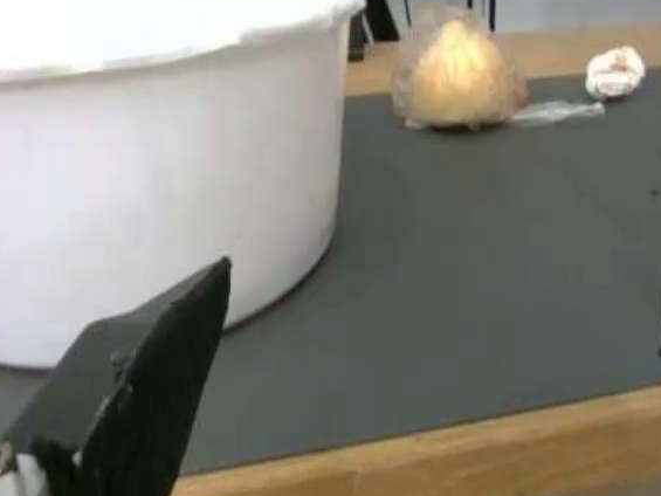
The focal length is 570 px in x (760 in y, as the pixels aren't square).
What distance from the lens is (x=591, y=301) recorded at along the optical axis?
22.8 cm

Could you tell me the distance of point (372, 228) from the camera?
11.95 inches

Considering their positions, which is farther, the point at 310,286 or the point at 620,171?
the point at 620,171

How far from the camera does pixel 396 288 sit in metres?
0.253

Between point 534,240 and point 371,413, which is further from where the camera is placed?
point 534,240

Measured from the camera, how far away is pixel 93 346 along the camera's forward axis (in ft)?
0.315

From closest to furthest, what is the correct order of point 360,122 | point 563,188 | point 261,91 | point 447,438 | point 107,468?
point 107,468, point 447,438, point 261,91, point 563,188, point 360,122

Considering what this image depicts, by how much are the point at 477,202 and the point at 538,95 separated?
233 mm

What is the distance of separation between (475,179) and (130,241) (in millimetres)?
215

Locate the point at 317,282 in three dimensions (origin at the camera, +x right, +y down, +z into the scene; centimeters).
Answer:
(-0.5, 1.2, 26.2)

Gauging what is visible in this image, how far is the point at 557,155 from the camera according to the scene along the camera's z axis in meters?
0.367

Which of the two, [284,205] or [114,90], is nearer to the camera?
[114,90]

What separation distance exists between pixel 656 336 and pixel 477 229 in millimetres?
105

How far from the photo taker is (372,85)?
0.592 metres

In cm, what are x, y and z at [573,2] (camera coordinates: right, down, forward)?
(147.9, -112.0, 337.2)

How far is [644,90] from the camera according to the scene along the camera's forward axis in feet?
1.593

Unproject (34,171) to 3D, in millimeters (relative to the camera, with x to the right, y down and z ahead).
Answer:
(-89, -17, 186)

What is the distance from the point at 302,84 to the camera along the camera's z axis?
0.722 feet

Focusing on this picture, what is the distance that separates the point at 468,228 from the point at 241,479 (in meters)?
0.165

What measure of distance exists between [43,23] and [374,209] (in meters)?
0.208

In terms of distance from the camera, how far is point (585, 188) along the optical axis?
1.054 ft

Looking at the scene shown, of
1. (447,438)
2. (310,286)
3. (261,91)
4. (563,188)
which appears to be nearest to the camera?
(447,438)

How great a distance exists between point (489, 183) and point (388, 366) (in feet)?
0.537
